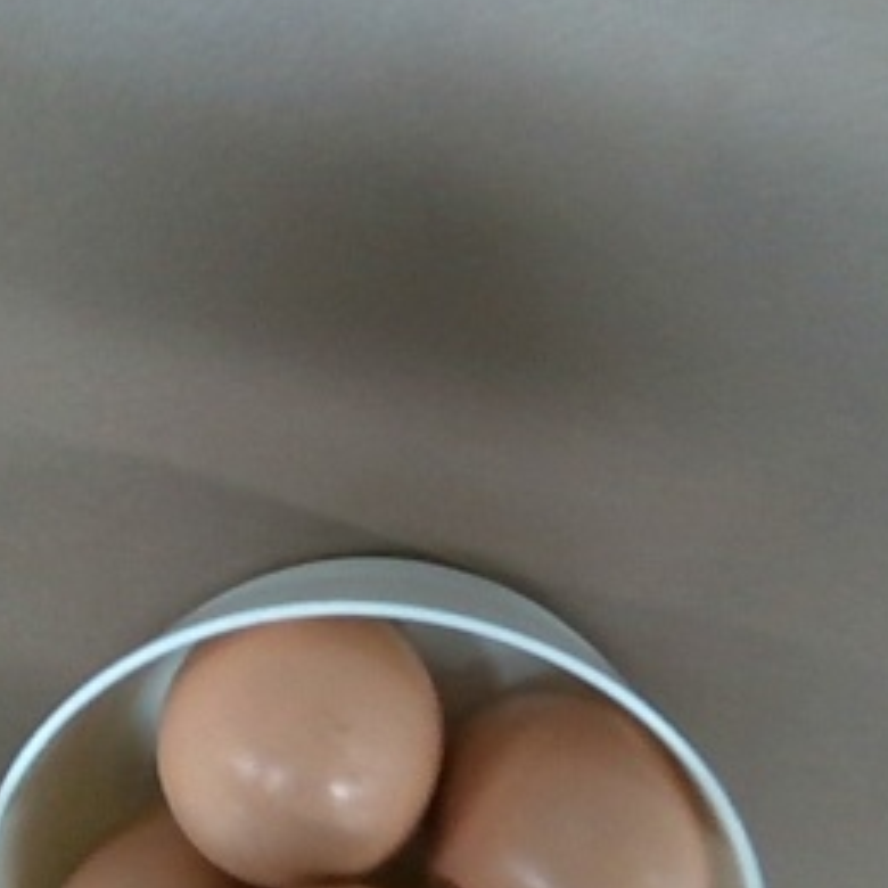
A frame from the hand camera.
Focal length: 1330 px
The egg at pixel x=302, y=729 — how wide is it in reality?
Best guess: 4.0 centimeters.
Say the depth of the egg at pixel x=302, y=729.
17.9 centimeters or so.
